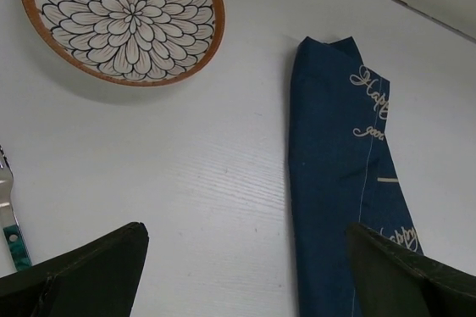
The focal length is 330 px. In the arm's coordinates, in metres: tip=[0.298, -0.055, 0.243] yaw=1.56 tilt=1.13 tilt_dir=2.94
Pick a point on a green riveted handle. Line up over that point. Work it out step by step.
Green riveted handle: at (12, 232)
Going straight down, the gripper lands at: (177, 248)
Gap right in the picture ≈ -0.153 m
Gap up in the picture ≈ 0.013 m
Picture right, in the arm's axes = (cos(yaw), sin(yaw)) = (cos(1.56), sin(1.56)) = (0.011, 1.000)
Picture up, in the arm's axes = (-sin(yaw), cos(yaw)) = (-1.000, 0.011)
Move = gap right · picture right + gap up · picture up = -0.153 · (0.011, 1.000) + 0.013 · (-1.000, 0.011) = (-0.015, -0.153) m
New position = tip + move = (0.298, -0.055) + (-0.015, -0.153) = (0.283, -0.208) m
Length of the move = √((-0.015)² + (-0.153)²) = 0.154 m
Already lined up (within 0.02 m)? 0.154 ≥ 0.02, so no
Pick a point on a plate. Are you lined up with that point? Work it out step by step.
Plate: at (130, 35)
Going straight down, the gripper lands at: (177, 248)
Gap right in the picture ≈ -0.064 m
Gap up in the picture ≈ 0.240 m
Picture right, in the arm's axes = (cos(yaw), sin(yaw)) = (cos(1.56), sin(1.56)) = (0.011, 1.000)
Picture up, in the arm's axes = (-sin(yaw), cos(yaw)) = (-1.000, 0.011)
Move = gap right · picture right + gap up · picture up = -0.064 · (0.011, 1.000) + 0.240 · (-1.000, 0.011) = (-0.241, -0.061) m
New position = tip + move = (0.298, -0.055) + (-0.241, -0.061) = (0.057, -0.116) m
Length of the move = √((-0.241)² + (-0.061)²) = 0.249 m
Lined up (within 0.02 m)? 0.249 ≥ 0.02, so no
